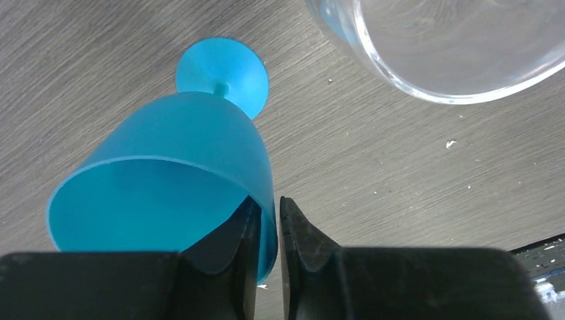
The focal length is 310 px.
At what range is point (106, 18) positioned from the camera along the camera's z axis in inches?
8.70

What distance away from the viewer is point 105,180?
0.144 meters

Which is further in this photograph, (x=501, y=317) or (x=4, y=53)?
(x=4, y=53)

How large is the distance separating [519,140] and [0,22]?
1.429ft

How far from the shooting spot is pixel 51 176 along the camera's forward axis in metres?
0.299

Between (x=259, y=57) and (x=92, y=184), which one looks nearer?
(x=92, y=184)

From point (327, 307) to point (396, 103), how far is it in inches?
9.85

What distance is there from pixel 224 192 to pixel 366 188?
18.1cm

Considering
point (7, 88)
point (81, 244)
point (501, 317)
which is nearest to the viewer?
point (501, 317)

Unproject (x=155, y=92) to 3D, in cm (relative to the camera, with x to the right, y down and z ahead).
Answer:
(-10.5, -5.5, 25.4)

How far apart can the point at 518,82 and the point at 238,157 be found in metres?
0.087

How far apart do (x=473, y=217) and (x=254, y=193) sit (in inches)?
12.79

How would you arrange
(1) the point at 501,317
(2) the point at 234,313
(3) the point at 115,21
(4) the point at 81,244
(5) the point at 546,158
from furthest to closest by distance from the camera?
(5) the point at 546,158 > (3) the point at 115,21 > (4) the point at 81,244 > (2) the point at 234,313 > (1) the point at 501,317

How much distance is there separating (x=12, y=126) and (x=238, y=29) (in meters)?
0.219

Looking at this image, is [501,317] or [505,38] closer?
[501,317]

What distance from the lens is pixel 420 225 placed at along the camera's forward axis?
352 mm

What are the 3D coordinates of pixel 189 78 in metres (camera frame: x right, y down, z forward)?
(-0.073, -0.064, 0.245)

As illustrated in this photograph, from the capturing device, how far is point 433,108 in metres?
0.270

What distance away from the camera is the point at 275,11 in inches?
8.77

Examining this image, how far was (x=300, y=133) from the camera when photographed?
0.920 ft

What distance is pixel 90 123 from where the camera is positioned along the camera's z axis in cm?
26.8

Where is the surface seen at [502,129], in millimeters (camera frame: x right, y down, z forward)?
(198, -27, 285)

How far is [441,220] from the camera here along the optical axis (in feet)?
1.144
